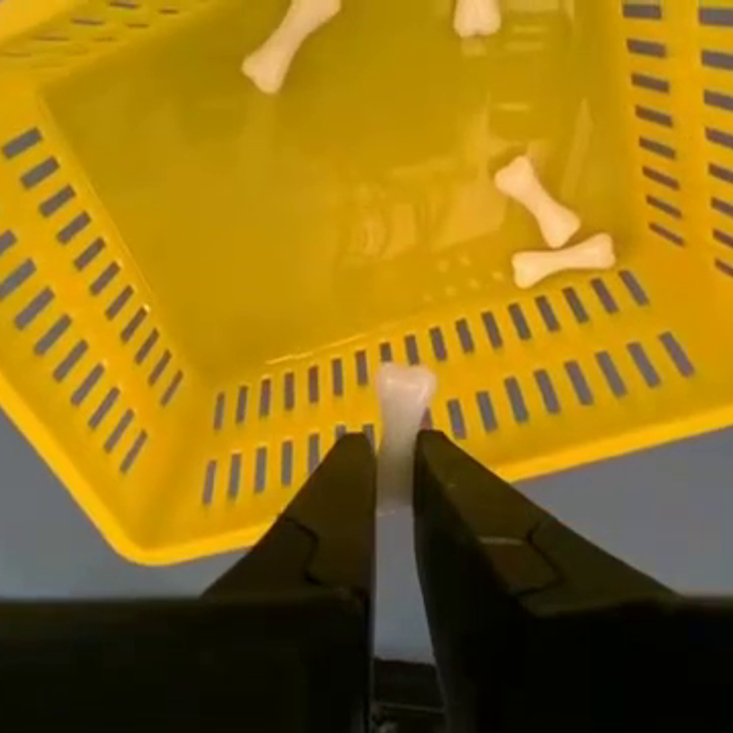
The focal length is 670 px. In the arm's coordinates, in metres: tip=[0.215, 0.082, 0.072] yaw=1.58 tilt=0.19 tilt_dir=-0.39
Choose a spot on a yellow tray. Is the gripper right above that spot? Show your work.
Yellow tray: at (351, 224)
Going straight down, the gripper lands at: (395, 288)
Error right in the picture ≈ -0.012 m
Error up in the picture ≈ 0.017 m
Picture right, in the arm's axes = (cos(yaw), sin(yaw)) = (cos(1.58), sin(1.58)) = (-0.009, 1.000)
Picture up, in the arm's axes = (-sin(yaw), cos(yaw)) = (-1.000, -0.009)
Move = error right · picture right + error up · picture up = -0.012 · (-0.009, 1.000) + 0.017 · (-1.000, -0.009) = (-0.017, -0.012) m
Target = tip + move = (0.215, 0.082) + (-0.017, -0.012) = (0.198, 0.070) m
Distance to move = √((-0.017)² + (-0.012)²) = 0.021 m
Lined up (within 0.02 m)? 0.021 ≥ 0.02, so no
